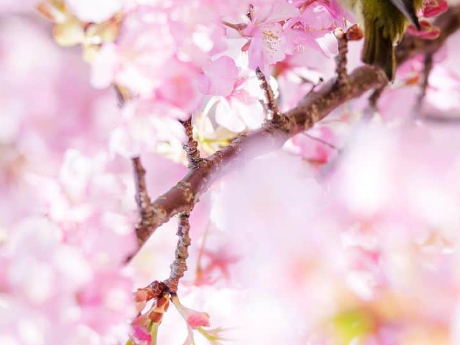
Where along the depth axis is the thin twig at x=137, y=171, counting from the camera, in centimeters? 53cm, roughly.
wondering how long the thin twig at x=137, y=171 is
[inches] Maybe 2in.
